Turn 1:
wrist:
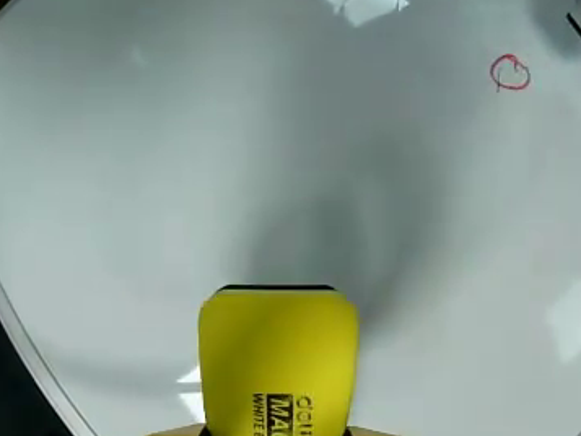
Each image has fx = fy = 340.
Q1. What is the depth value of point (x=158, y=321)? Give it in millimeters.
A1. Looking through the camera, point (x=158, y=321) is about 162 millimetres away.

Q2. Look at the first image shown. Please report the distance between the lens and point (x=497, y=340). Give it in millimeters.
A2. The distance from the camera to point (x=497, y=340) is 161 millimetres.

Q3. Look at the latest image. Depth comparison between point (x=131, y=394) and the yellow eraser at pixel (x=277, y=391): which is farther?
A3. Of point (x=131, y=394) and the yellow eraser at pixel (x=277, y=391), the one with the larger depth is point (x=131, y=394).

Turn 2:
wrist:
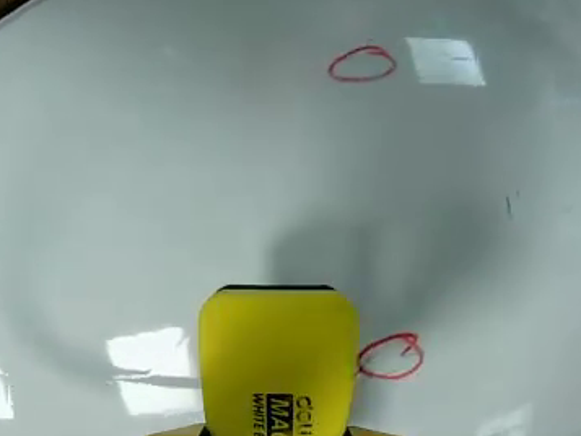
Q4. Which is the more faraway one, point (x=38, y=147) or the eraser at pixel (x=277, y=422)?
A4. Comparing point (x=38, y=147) with the eraser at pixel (x=277, y=422), the object at greater depth is point (x=38, y=147).

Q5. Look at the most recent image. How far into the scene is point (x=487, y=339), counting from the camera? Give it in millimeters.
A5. Measured from the camera, point (x=487, y=339) is 168 millimetres away.

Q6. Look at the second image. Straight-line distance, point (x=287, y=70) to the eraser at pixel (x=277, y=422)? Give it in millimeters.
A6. Point (x=287, y=70) and the eraser at pixel (x=277, y=422) are 168 millimetres apart.

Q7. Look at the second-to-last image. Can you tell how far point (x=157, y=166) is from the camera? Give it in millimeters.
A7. The distance between the lens and point (x=157, y=166) is 169 millimetres.

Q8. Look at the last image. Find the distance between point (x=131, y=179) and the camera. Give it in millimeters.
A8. The z-distance from the camera to point (x=131, y=179) is 171 millimetres.

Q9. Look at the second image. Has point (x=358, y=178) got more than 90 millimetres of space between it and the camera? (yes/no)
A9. yes

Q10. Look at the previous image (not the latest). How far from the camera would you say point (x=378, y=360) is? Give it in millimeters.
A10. By my estimate, point (x=378, y=360) is 160 millimetres from the camera.

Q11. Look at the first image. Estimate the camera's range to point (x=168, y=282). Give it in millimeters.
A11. Seen from the camera, point (x=168, y=282) lies at a depth of 164 millimetres.

